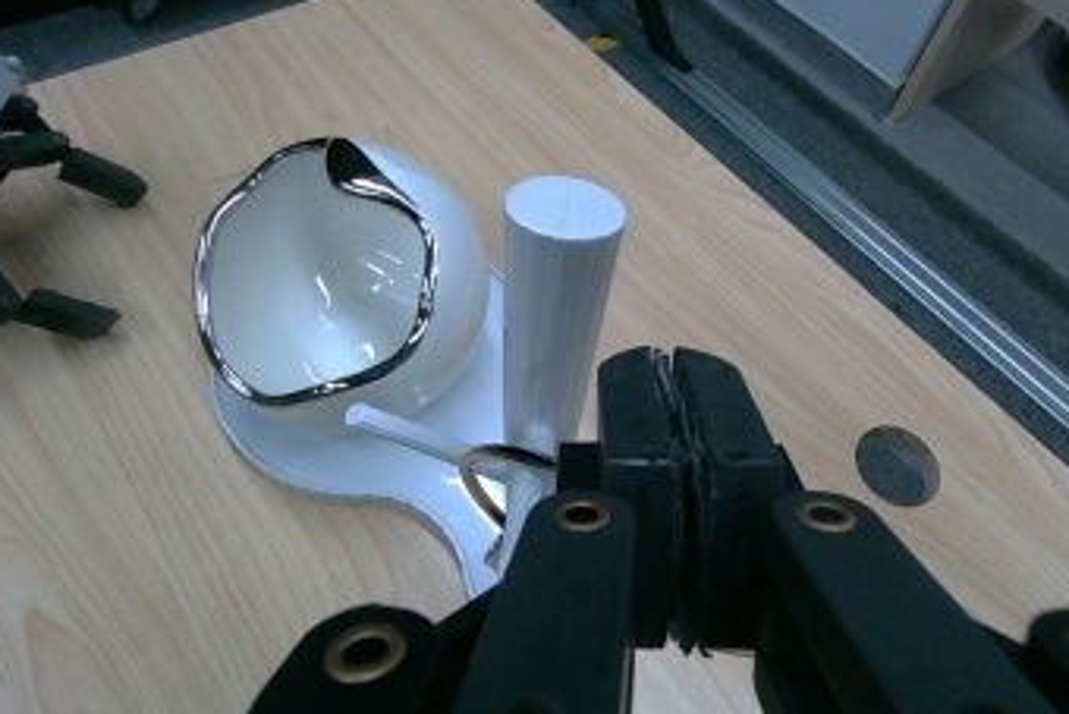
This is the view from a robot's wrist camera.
* **the bowl at [341, 259] camera depth (meters):** 0.356
* **the bowl at [341, 259] width, estimated (meters):** 0.132
